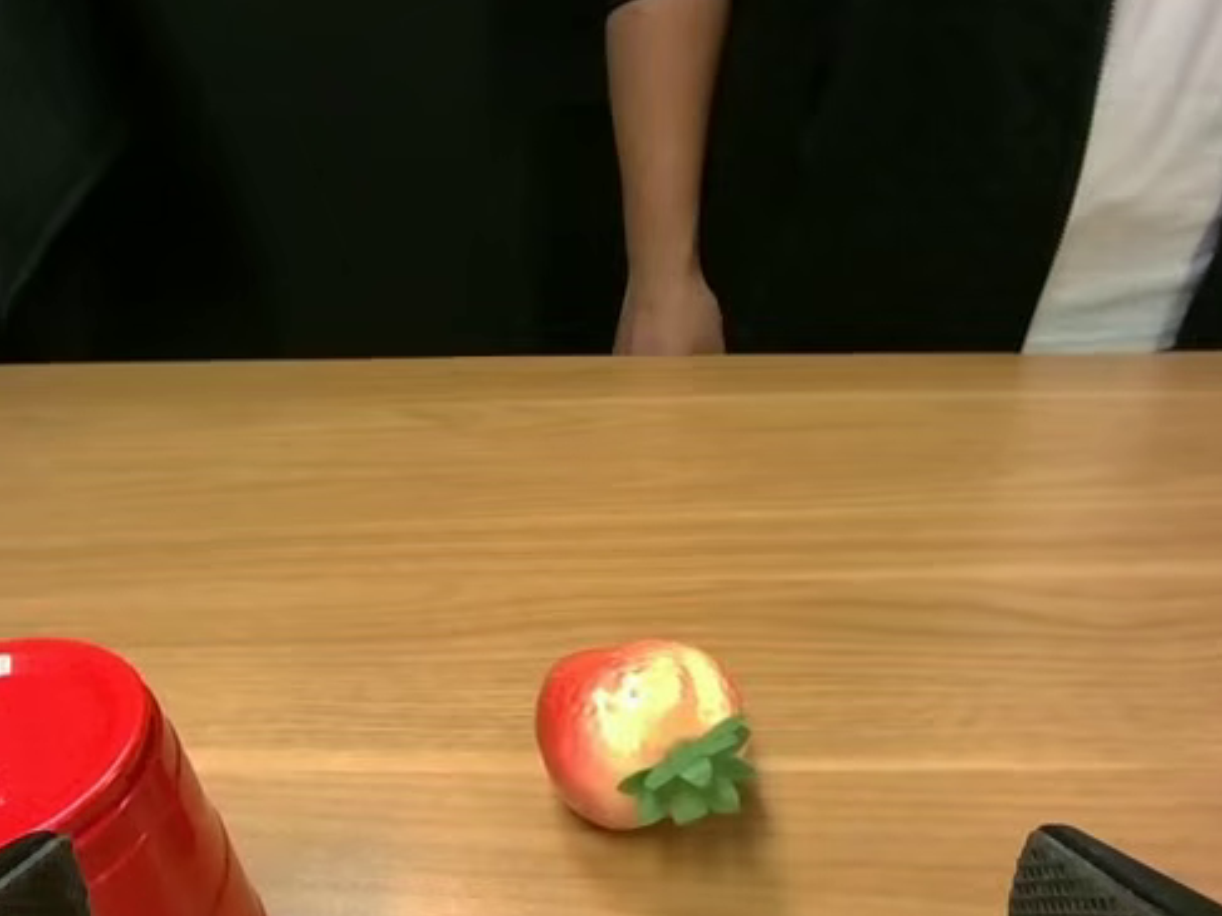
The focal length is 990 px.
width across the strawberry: 5.8 centimetres.
